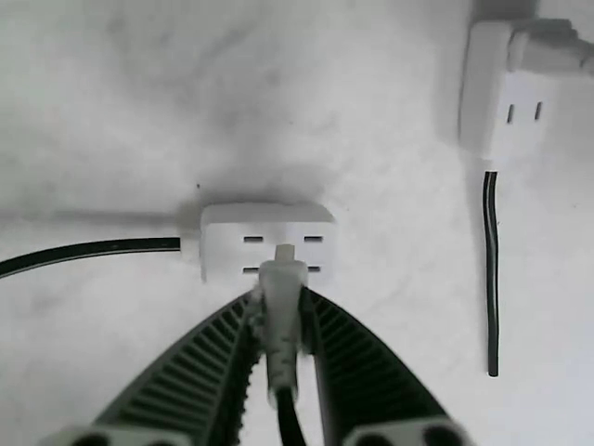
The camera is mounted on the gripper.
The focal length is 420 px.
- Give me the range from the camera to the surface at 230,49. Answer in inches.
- 5.3 in
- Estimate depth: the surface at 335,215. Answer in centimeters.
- 17.4 cm
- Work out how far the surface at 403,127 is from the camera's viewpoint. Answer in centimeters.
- 16.2 cm
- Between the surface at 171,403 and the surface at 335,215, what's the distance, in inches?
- 4.2 in
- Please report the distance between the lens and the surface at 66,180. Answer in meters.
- 0.141 m
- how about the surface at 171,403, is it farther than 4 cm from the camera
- yes
